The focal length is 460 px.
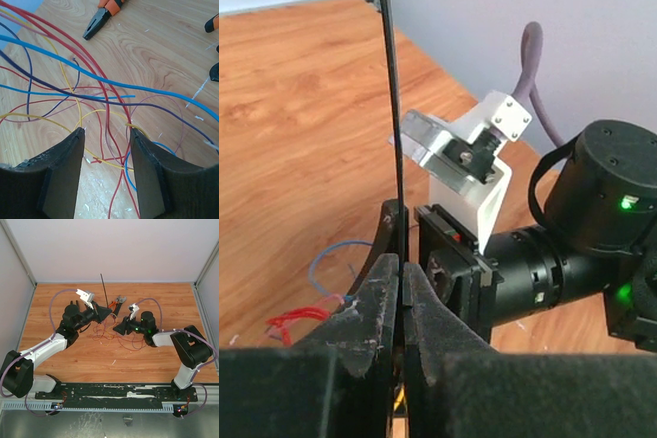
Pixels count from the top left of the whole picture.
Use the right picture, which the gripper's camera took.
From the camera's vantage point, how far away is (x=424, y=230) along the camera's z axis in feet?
0.88

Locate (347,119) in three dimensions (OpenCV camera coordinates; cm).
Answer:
(-11.2, -12.2, 56.2)

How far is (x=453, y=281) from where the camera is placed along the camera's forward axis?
0.23m

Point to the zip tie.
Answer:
(394, 101)

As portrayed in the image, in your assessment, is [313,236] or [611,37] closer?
[313,236]

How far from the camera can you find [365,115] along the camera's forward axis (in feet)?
1.91

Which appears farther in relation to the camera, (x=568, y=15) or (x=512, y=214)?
(x=568, y=15)

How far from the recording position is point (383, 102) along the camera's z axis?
2.026 ft

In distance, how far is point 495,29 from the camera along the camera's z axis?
2.447 feet

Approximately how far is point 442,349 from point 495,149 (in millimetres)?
159

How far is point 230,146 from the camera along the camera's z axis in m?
0.45

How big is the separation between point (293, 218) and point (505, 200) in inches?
11.37

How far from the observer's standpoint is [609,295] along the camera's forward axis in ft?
1.02

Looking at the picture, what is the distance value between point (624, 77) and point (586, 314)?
1.154ft

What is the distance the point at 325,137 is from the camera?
525mm

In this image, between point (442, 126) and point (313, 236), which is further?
point (313, 236)

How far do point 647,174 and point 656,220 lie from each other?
0.03 metres

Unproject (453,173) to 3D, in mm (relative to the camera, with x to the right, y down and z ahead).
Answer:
(7, -23, 239)
